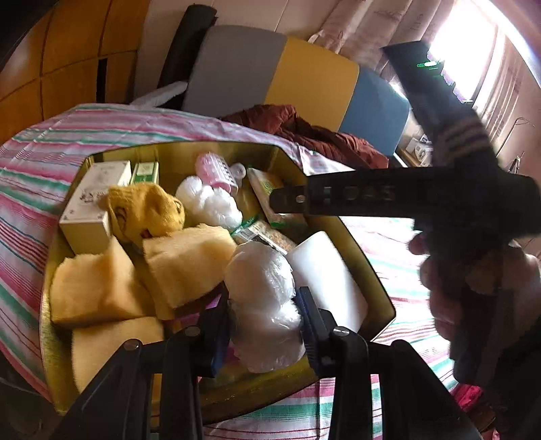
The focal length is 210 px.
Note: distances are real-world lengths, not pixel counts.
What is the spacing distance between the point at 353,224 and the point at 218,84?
802 mm

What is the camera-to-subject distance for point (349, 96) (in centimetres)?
73.2

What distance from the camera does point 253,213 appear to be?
0.26 m

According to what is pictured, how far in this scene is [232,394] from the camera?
0.410 feet

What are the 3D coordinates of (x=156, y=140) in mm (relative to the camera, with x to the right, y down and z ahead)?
(-201, -172, 313)

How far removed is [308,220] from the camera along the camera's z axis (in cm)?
28.1

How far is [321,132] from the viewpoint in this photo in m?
0.57

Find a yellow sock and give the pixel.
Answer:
[145,210]

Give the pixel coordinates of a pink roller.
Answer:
[216, 173]

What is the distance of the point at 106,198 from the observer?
0.459 feet

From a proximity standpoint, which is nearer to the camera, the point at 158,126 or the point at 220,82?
the point at 158,126

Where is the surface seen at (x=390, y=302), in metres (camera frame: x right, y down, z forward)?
(0.120, 0.065, 0.168)

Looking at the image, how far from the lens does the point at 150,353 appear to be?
0.209 ft

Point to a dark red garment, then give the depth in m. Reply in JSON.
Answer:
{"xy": [304, 132], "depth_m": 0.575}

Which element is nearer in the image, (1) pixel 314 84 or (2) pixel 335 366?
(2) pixel 335 366

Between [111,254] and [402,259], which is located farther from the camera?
[402,259]

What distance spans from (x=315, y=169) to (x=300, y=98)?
602 millimetres

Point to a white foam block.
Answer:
[325, 274]

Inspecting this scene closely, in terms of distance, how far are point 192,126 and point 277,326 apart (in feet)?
1.45

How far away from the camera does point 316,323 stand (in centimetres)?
8.4

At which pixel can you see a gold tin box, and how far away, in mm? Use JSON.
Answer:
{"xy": [349, 239], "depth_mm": 234}

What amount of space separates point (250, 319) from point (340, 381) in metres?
0.05
